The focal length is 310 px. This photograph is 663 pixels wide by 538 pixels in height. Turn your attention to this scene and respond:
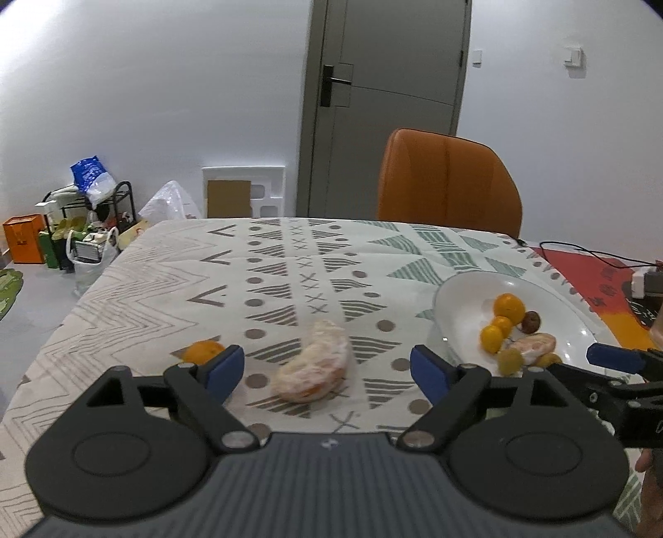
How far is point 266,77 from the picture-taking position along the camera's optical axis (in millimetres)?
1321

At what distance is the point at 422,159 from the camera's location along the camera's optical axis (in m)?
0.723

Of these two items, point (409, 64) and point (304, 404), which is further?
point (409, 64)

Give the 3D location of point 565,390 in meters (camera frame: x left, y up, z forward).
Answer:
(-0.073, -0.035, 0.069)

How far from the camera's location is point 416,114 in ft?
4.910

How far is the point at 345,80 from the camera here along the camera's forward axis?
1.370 m

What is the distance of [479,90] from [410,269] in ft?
4.899

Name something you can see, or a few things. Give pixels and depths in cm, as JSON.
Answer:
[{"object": "table", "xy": [174, 290], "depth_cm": 31.6}, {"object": "peeled wedge", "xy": [312, 364], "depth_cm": 23.4}, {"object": "small orange", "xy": [202, 352], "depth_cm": 20.7}]

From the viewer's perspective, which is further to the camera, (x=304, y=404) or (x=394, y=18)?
(x=394, y=18)

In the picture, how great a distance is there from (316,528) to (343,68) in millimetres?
1714

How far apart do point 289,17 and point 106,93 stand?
110.5cm

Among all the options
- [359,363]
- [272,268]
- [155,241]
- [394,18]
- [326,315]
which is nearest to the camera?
[359,363]

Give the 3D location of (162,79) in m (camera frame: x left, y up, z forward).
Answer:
(0.890, 1.056, 1.219)

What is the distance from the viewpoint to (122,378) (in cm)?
7.7

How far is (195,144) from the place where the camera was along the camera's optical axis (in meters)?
1.449

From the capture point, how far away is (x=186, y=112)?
53.12 inches

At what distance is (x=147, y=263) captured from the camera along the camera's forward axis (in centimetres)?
35.5

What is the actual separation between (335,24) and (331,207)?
1.052 m
